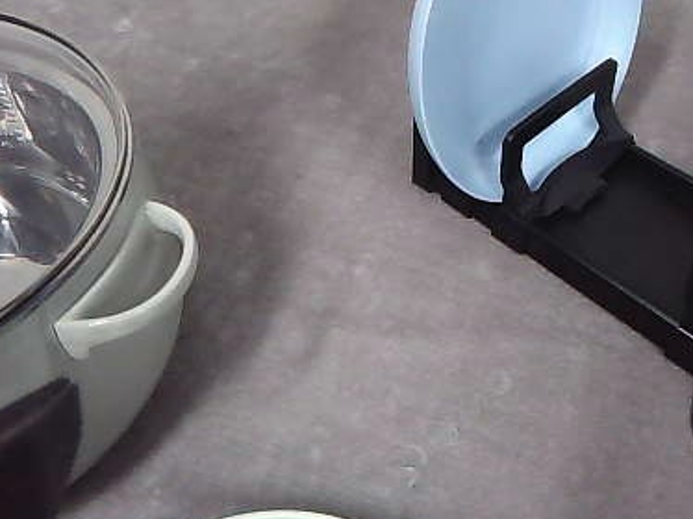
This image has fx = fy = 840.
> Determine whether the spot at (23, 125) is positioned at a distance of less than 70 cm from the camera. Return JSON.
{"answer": true}
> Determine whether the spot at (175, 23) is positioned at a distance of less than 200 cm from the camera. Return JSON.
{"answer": true}
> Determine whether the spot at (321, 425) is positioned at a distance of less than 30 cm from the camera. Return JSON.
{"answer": false}
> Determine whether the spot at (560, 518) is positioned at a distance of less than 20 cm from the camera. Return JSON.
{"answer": false}
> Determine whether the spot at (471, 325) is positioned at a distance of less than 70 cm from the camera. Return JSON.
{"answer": true}
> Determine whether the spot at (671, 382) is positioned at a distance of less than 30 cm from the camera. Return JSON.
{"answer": false}
